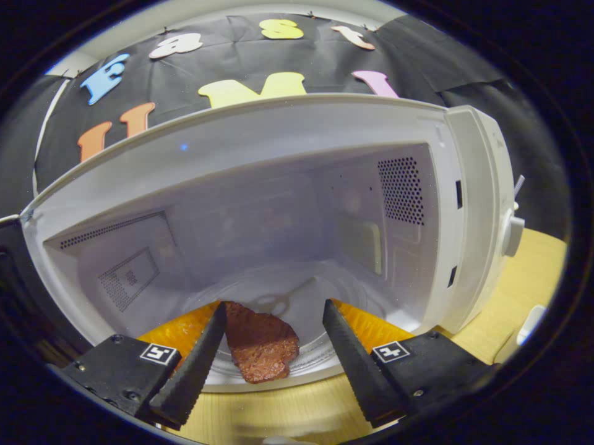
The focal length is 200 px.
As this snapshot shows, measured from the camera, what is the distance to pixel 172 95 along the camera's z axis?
404mm

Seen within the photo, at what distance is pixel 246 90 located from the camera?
48.4 centimetres

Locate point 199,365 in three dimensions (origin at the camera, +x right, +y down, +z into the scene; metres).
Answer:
(-0.045, 0.082, 0.064)

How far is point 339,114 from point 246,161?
5.2 centimetres

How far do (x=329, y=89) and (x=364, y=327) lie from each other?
0.742 meters

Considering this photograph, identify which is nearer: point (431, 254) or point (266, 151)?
point (266, 151)

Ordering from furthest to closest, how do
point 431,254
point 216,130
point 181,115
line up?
point 181,115 > point 431,254 > point 216,130

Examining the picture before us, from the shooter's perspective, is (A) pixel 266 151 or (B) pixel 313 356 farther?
(B) pixel 313 356

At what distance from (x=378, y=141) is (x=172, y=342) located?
162mm

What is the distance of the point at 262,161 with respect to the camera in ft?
0.260

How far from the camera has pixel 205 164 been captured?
2.86 inches

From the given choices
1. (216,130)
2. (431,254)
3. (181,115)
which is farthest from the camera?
(181,115)

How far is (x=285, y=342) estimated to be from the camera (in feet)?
0.493

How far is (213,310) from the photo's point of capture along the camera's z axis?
11.9 cm

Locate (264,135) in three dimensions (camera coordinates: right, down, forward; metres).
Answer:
(-0.013, -0.042, 0.076)

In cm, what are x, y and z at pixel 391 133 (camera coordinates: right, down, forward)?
(5.4, -5.5, 9.0)

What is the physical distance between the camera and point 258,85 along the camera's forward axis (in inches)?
19.37

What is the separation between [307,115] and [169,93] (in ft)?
2.164

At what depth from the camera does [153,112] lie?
378 mm

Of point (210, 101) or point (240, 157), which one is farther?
point (210, 101)

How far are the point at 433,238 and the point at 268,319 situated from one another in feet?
0.596

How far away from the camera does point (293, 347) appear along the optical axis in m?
0.145

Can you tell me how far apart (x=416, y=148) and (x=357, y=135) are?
2.86 inches
